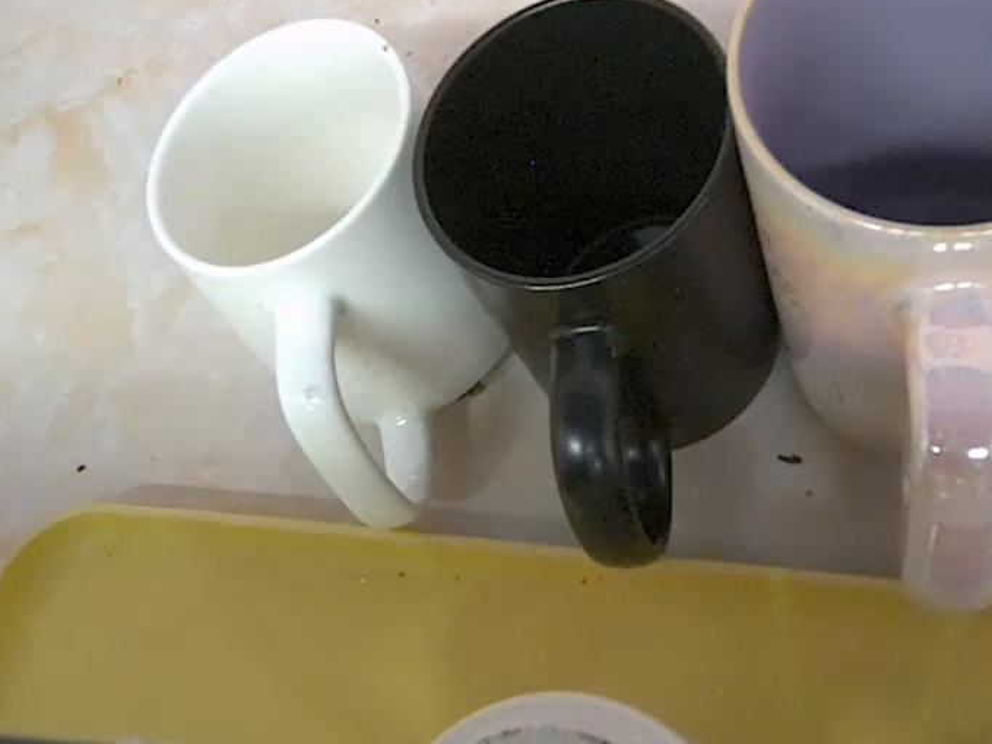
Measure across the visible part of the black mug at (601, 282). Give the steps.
True size: about 13.4 cm
Endpoints: (545, 2), (657, 555)
Size in the image = sqrt((657 - 545)^2 + (555 - 2)^2) = 564 px
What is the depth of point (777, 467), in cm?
28.4
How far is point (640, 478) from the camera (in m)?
0.233
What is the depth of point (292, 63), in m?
0.290
